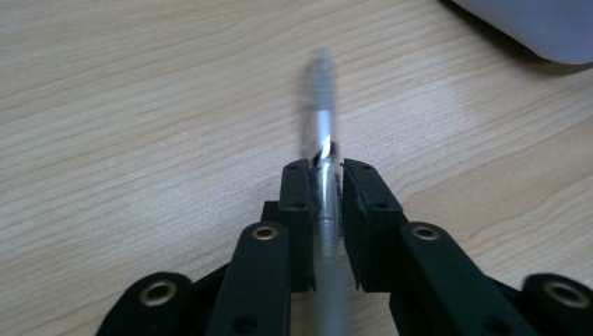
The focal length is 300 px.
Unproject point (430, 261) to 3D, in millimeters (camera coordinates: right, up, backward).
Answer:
(27, -19, -60)

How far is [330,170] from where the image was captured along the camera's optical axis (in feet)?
0.335

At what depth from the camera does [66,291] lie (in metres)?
0.101

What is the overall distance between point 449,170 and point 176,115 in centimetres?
11.7

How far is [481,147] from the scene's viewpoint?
0.125 meters

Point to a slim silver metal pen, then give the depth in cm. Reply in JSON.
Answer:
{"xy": [322, 132], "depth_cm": 12.3}

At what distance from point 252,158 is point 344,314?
67mm

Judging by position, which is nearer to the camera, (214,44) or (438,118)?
(438,118)

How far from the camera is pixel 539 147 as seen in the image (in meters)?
0.124

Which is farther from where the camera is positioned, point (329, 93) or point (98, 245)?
point (329, 93)

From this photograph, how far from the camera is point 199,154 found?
0.409ft

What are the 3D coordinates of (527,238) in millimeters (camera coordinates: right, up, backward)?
(84, -26, -108)

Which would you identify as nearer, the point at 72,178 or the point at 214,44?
the point at 72,178

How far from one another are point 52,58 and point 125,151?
0.242 ft

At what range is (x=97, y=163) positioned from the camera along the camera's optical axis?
0.404 feet

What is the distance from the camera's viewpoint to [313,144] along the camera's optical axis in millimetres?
117

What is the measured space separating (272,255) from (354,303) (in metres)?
0.036

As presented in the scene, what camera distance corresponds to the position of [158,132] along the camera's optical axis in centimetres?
13.0
